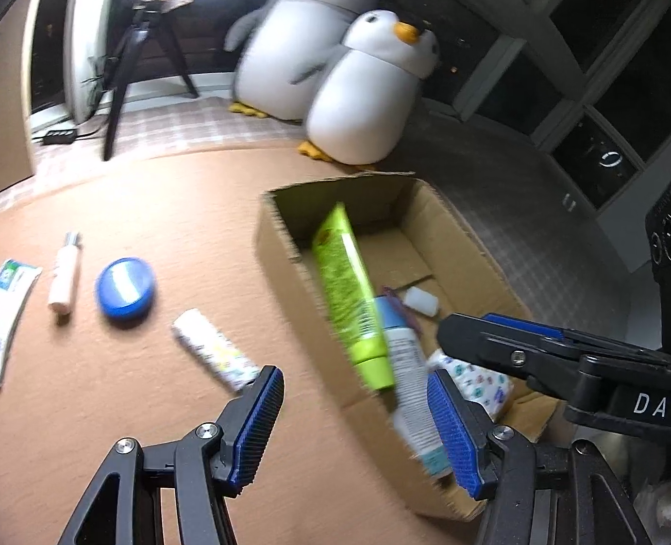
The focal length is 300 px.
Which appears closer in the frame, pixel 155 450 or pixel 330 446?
pixel 155 450

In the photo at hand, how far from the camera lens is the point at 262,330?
0.753ft

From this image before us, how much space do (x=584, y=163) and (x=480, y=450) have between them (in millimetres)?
1675

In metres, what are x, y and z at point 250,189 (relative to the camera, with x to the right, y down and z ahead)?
(-0.093, -0.092, 0.312)

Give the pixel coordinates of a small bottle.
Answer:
(64, 277)

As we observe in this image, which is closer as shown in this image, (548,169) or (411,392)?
(411,392)

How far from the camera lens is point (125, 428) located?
0.15 metres

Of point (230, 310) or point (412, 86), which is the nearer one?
point (230, 310)

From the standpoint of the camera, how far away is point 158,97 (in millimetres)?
370

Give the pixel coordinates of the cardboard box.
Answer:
[276, 254]

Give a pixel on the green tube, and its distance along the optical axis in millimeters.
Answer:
[343,283], 231 millimeters

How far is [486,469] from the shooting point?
2.31 inches

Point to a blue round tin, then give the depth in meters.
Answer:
(124, 291), 0.191 meters

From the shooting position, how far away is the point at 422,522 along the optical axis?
17.0cm

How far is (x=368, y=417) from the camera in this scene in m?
0.17

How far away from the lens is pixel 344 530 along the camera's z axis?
0.16 m

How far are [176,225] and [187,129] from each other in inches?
7.38

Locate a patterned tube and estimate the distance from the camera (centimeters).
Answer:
[212, 348], 19.7 centimeters

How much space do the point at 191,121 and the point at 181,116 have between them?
0.03 m

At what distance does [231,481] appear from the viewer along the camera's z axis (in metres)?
0.06

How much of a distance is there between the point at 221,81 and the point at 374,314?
48.4 centimetres

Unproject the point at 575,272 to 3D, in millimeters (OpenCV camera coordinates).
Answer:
(553, -9, 532)
